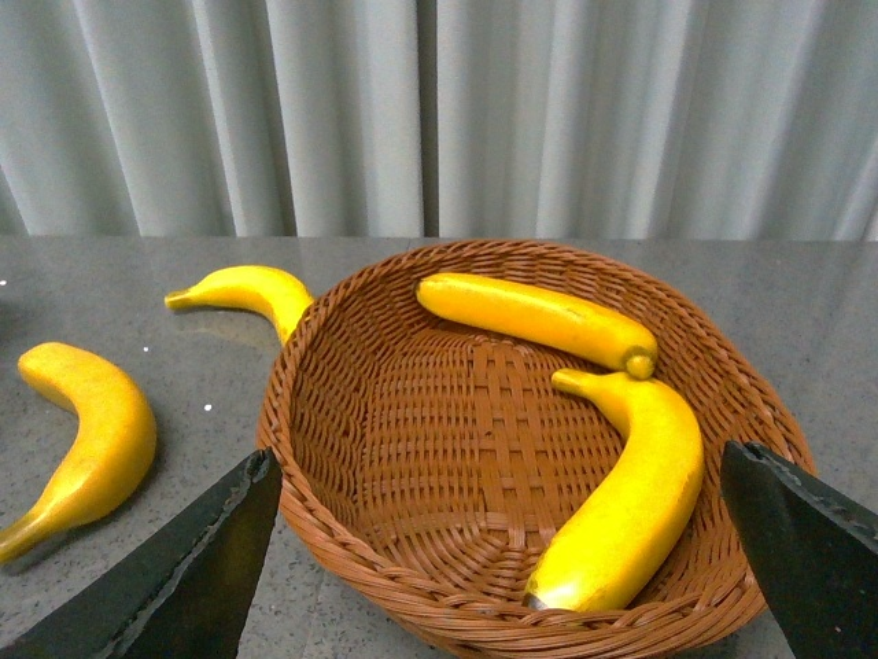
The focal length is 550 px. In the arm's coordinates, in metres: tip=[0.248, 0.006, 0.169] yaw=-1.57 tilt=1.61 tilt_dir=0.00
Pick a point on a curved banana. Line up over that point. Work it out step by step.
Curved banana: pixel (563, 321)
Where the gripper would land: below the picture
Gap right in the picture ≈ 0.074 m
Gap up in the picture ≈ 0.259 m
Picture right, in the arm's axes = (cos(yaw), sin(yaw)) = (cos(-1.57), sin(-1.57)) = (0.001, -1.000)
Picture up, in the arm's axes = (-sin(yaw), cos(yaw)) = (1.000, 0.001)
Move = gap right × picture right + gap up × picture up = 0.074 × (0.001, -1.000) + 0.259 × (1.000, 0.001) = (0.259, -0.074) m
New position = tip + move = (0.248, 0.006) + (0.259, -0.074) = (0.507, -0.068) m
Distance to move = √(0.259² + (-0.074)²) = 0.269 m
Lined up before the move (within 0.02 m)? 0.269 ≥ 0.02, so no
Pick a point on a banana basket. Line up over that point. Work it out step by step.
Banana basket: pixel (431, 449)
Where the gripper would land: below the picture
Gap right in the picture ≈ -0.016 m
Gap up in the picture ≈ 0.171 m
Picture right, in the arm's axes = (cos(yaw), sin(yaw)) = (cos(-1.57), sin(-1.57)) = (0.001, -1.000)
Picture up, in the arm's axes = (-sin(yaw), cos(yaw)) = (1.000, 0.001)
Move = gap right × picture right + gap up × picture up = -0.016 × (0.001, -1.000) + 0.171 × (1.000, 0.001) = (0.171, 0.016) m
New position = tip + move = (0.248, 0.006) + (0.171, 0.016) = (0.419, 0.022) m
Distance to move = √(0.171² + 0.016²) = 0.172 m
Lined up before the move (within 0.02 m)? 0.172 ≥ 0.02, so no
